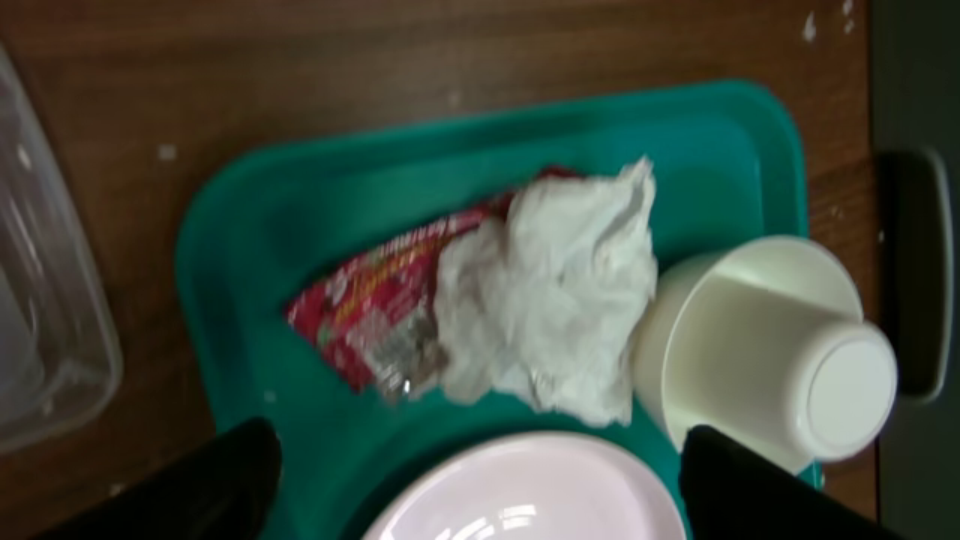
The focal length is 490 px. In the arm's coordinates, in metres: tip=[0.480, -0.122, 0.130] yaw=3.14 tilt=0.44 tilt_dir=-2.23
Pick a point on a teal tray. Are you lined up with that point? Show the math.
Teal tray: at (308, 201)
Going straight down, the gripper lands at: (407, 329)
Offset right in the image: about -0.037 m
Offset up in the image: about 0.050 m
Image right, in the arm's axes = (cos(yaw), sin(yaw)) = (cos(3.14), sin(3.14)) = (-1.000, 0.002)
Image up, in the arm's axes = (-sin(yaw), cos(yaw)) = (-0.002, -1.000)
Move = offset right * image right + offset up * image up = -0.037 * (-1.000, 0.002) + 0.050 * (-0.002, -1.000) = (0.037, -0.050) m
New position = tip + move = (0.480, -0.122) + (0.037, -0.050) = (0.517, -0.172) m
Distance to move = sqrt(0.037^2 + (-0.050)^2) = 0.062 m
Lined up (within 0.02 m)? 0.062 >= 0.02, so no
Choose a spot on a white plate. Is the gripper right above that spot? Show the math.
White plate: at (537, 486)
Going straight down, the gripper lands at: (407, 329)
Offset right in the image: about 0.068 m
Offset up in the image: about -0.092 m
Image right, in the arm's axes = (cos(yaw), sin(yaw)) = (cos(3.14), sin(3.14)) = (-1.000, 0.002)
Image up, in the arm's axes = (-sin(yaw), cos(yaw)) = (-0.002, -1.000)
Move = offset right * image right + offset up * image up = 0.068 * (-1.000, 0.002) + (-0.092) * (-0.002, -1.000) = (-0.068, 0.092) m
New position = tip + move = (0.480, -0.122) + (-0.068, 0.092) = (0.412, -0.030) m
Distance to move = sqrt((-0.068)^2 + 0.092^2) = 0.114 m
Lined up (within 0.02 m)? 0.114 >= 0.02, so no
